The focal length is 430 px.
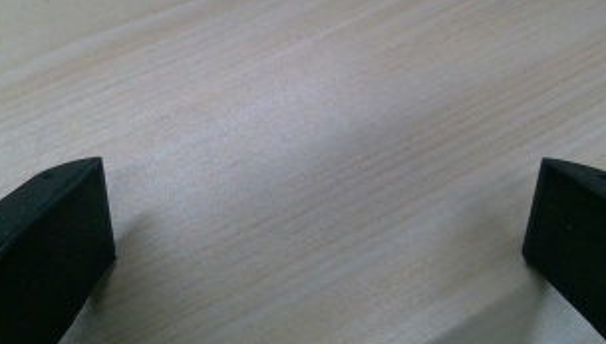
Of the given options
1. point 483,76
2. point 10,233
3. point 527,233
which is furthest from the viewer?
point 483,76

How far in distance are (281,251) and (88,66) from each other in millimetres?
72

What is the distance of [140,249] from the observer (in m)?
0.098

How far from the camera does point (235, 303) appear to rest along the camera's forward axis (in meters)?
0.095

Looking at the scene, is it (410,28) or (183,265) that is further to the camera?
(410,28)

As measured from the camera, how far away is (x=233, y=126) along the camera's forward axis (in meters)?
0.111

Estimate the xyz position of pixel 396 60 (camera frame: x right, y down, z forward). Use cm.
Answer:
(2.7, -3.2, 12.4)

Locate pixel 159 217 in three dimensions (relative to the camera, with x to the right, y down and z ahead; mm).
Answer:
(-34, 11, 101)

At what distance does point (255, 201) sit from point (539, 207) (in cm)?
6.0

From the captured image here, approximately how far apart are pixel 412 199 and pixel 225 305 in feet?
0.167

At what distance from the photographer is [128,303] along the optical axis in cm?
9.3

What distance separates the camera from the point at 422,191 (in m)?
0.109

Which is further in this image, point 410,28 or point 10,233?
point 410,28

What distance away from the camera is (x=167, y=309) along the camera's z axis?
0.093m

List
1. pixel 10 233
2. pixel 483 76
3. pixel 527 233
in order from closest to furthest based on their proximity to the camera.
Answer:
pixel 10 233 → pixel 527 233 → pixel 483 76

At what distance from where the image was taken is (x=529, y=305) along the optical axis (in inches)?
3.97

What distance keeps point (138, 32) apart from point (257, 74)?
0.121ft

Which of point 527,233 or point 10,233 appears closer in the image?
point 10,233

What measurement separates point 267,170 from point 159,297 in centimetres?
3.8

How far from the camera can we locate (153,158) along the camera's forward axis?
106mm

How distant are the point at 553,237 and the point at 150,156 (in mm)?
90

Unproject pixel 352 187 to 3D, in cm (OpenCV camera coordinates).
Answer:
(1.2, 0.4, 10.8)

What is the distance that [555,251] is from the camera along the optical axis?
0.085m
